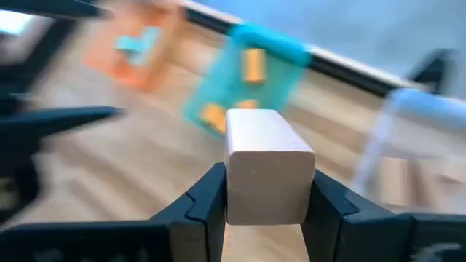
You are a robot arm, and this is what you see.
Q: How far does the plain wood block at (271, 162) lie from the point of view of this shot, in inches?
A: 3.2 in from the camera.
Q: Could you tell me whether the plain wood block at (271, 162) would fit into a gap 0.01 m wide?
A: no
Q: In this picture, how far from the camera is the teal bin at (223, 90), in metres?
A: Somewhere near 0.433 m.
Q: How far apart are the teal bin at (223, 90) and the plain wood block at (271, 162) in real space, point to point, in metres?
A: I'd say 0.363 m.
